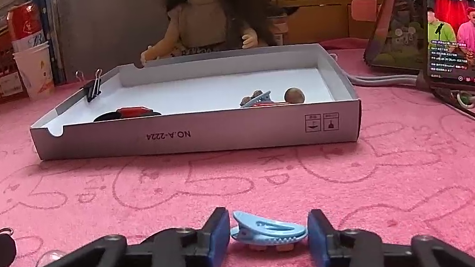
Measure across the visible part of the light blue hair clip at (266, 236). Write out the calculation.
Physical size ≈ 1.4 cm
Edge pixels: (264, 247), (270, 219)
Size in pixels = √((270 - 264)² + (247 - 219)²) = 29 px
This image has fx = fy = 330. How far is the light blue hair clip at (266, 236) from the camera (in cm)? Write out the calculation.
Distance from the camera = focal length × physical size / size in pixels = 330 × 1.4 / 29 = 15.9 cm
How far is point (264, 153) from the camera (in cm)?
25.6
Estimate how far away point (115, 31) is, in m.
0.555
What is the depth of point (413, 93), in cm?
34.8
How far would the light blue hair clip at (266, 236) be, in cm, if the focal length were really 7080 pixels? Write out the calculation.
Distance from the camera = focal length × physical size / size in pixels = 7080 × 1.4 / 29 = 341.8 cm
